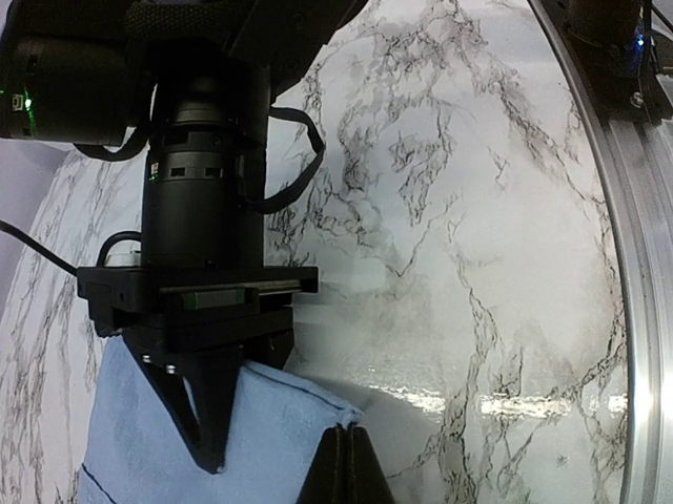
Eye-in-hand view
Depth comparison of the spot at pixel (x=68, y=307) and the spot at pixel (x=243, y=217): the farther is the spot at pixel (x=68, y=307).
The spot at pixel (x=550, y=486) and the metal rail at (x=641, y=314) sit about 10.0 cm from each other.
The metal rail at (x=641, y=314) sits 14.0 cm from the camera.
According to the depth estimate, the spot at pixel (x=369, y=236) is 21.0 cm from the camera.
